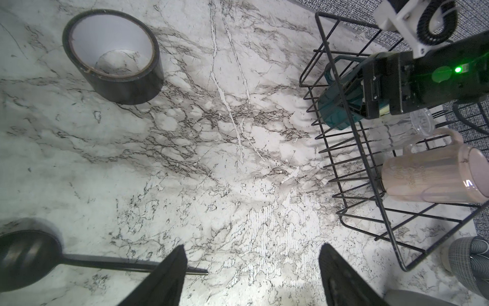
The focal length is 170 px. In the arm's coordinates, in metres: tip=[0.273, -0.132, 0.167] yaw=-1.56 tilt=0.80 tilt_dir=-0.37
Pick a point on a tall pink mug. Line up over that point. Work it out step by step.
Tall pink mug: pixel (428, 177)
Going straight down, the gripper lands at: (208, 226)
Gap right in the picture: about 0.339 m
Gap up in the picture: about 0.065 m
Picture right, in the arm's axes = (cos(yaw), sin(yaw)) = (cos(-1.56), sin(-1.56)) = (0.011, -1.000)
Picture up, in the arm's axes = (-sin(yaw), cos(yaw)) = (1.000, 0.011)
Move = gap right * picture right + gap up * picture up = 0.339 * (0.011, -1.000) + 0.065 * (1.000, 0.011) = (0.069, -0.338) m
Target = tip + move = (0.273, -0.132) + (0.069, -0.338) = (0.342, -0.470) m
Length of the move = sqrt(0.069^2 + (-0.338)^2) = 0.345 m
Lined up before the move (within 0.02 m)? 0.345 >= 0.02, so no
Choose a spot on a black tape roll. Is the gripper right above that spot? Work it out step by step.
Black tape roll: pixel (126, 87)
Going straight down, the gripper lands at: (208, 226)
Gap right in the picture: about -0.111 m
Gap up in the picture: about 0.156 m
Picture right, in the arm's axes = (cos(yaw), sin(yaw)) = (cos(-1.56), sin(-1.56)) = (0.011, -1.000)
Picture up, in the arm's axes = (-sin(yaw), cos(yaw)) = (1.000, 0.011)
Move = gap right * picture right + gap up * picture up = -0.111 * (0.011, -1.000) + 0.156 * (1.000, 0.011) = (0.155, 0.113) m
Target = tip + move = (0.273, -0.132) + (0.155, 0.113) = (0.428, -0.019) m
Length of the move = sqrt(0.155^2 + 0.113^2) = 0.192 m
Lined up (within 0.02 m)? 0.192 >= 0.02, so no
